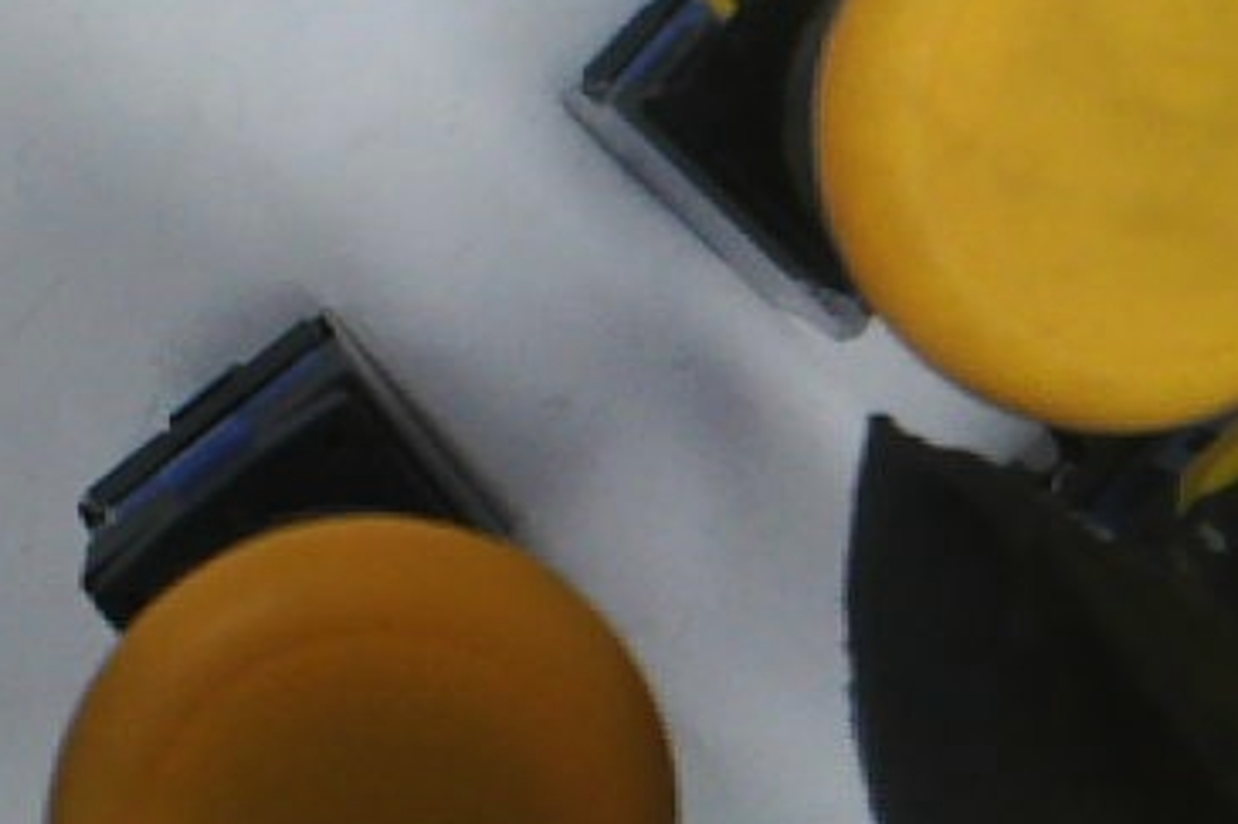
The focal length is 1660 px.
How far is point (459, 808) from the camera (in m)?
0.098
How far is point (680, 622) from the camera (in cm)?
17.9
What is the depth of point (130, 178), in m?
0.170
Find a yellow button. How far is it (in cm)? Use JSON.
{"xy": [368, 818], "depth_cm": 9.8}
